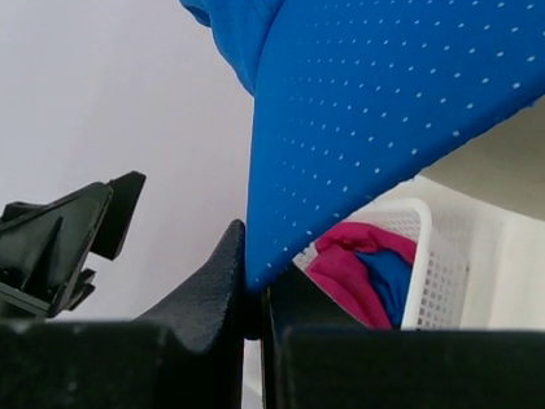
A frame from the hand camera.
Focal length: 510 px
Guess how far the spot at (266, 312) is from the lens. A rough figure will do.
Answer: roughly 3 inches
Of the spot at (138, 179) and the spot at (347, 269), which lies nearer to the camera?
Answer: the spot at (138, 179)
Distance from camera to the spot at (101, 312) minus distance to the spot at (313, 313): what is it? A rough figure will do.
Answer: roughly 26 inches
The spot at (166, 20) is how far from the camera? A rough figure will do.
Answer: roughly 31 inches
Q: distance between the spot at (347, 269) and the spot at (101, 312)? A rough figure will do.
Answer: roughly 14 inches
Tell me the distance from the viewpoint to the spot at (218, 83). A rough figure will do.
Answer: roughly 33 inches
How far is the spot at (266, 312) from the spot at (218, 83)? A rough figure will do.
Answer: roughly 31 inches
